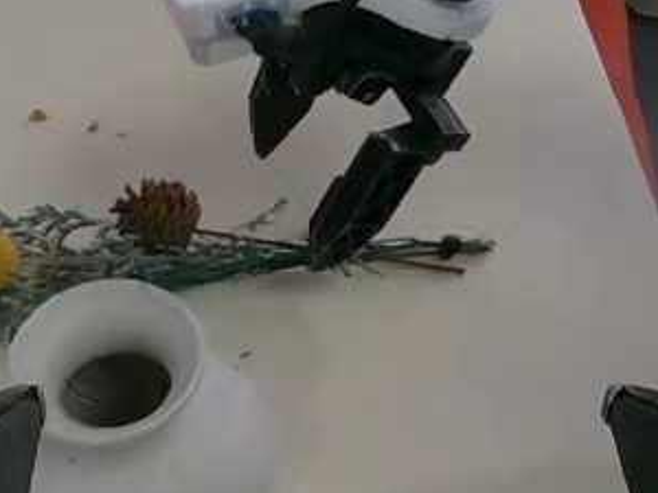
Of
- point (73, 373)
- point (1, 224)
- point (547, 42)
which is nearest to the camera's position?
point (73, 373)

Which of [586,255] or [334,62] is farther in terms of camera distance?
[586,255]

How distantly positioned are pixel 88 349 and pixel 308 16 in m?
0.147

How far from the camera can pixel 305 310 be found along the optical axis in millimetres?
385

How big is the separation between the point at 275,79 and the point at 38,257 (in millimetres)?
137

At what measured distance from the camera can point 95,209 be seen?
424mm

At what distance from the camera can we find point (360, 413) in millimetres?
350

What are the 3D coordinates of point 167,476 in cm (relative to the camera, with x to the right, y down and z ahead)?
(-4.0, 5.7, 20.7)

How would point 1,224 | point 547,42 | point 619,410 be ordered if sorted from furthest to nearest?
point 547,42 → point 1,224 → point 619,410

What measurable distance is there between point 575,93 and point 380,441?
25.0cm

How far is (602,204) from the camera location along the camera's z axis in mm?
437

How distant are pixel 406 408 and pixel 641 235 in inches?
6.00

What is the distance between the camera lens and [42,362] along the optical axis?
0.659 ft

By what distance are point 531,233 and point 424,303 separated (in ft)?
0.228

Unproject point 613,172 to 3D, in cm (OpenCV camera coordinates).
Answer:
(14.0, -3.6, 45.4)

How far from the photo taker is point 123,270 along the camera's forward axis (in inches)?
15.15

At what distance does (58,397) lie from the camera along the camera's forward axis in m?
0.201

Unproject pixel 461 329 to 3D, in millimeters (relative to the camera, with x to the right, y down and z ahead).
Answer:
(57, 37, 381)

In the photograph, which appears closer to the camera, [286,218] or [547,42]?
[286,218]

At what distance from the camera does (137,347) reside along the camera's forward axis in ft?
0.705

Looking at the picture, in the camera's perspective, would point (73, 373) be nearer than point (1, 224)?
Yes

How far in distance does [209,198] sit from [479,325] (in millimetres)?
146

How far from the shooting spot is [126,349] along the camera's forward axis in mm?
215
